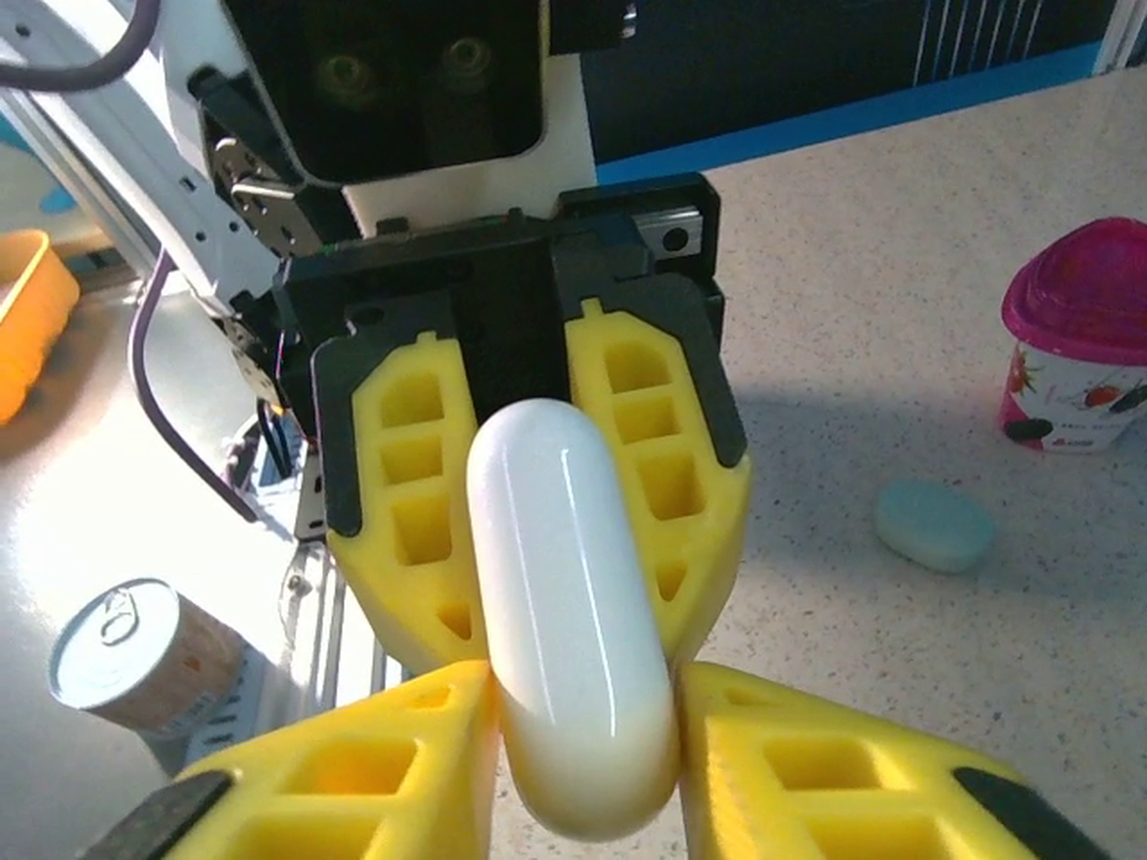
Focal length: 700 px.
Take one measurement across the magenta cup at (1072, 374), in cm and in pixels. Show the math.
True span ≈ 12.5 cm
Edges: (1072, 233), (1072, 452)
Span in pixels = 452 - 233 = 219 px
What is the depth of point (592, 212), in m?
0.151
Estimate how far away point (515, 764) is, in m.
0.082
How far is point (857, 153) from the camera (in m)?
0.644
